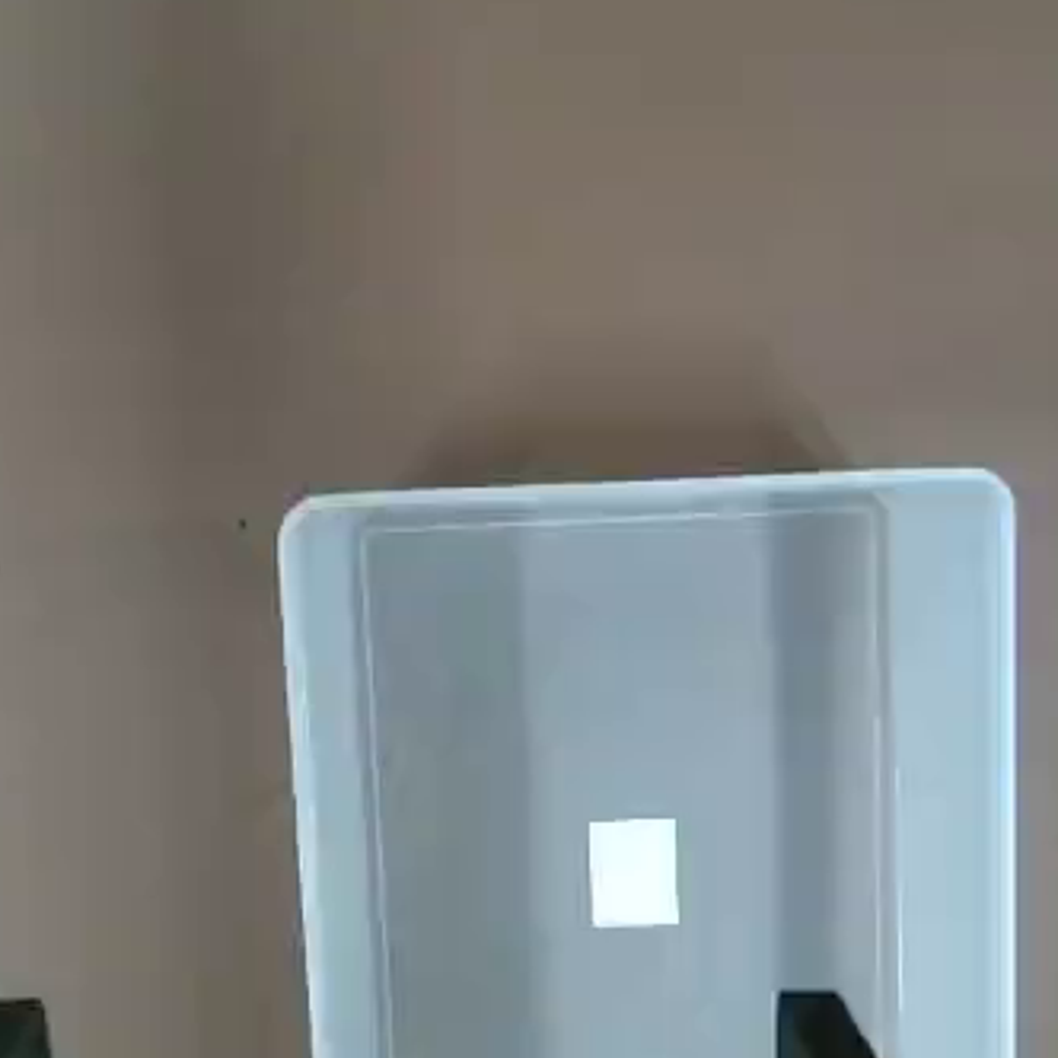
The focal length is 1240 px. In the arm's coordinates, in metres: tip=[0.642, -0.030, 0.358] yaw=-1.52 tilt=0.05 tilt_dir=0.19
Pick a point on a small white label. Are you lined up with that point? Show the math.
Small white label: at (632, 852)
Going straight down, the gripper lands at: (480, 649)
Error right in the picture ≈ 0.062 m
Error up in the picture ≈ -0.084 m
Picture right, in the arm's axes = (cos(yaw), sin(yaw)) = (cos(-1.52), sin(-1.52)) = (0.051, -0.999)
Picture up, in the arm's axes = (-sin(yaw), cos(yaw)) = (0.999, 0.051)
Move = error right × picture right + error up × picture up = 0.062 × (0.051, -0.999) + (-0.084) × (0.999, 0.051) = (-0.081, -0.066) m
Goal = tip + move = (0.642, -0.030) + (-0.081, -0.066) = (0.561, -0.096) m
Length of the move = √((-0.081)² + (-0.066)²) = 0.104 m
Lined up (within 0.02 m)? 0.104 ≥ 0.02, so no
